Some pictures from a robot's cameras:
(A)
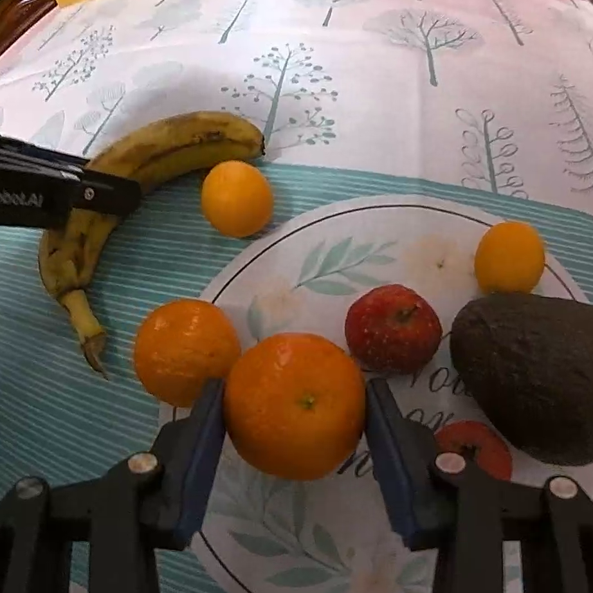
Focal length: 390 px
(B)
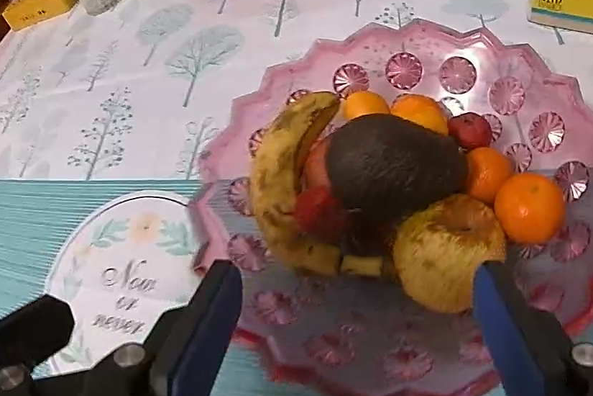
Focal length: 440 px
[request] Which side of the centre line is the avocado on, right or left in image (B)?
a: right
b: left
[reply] a
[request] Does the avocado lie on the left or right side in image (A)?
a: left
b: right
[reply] b
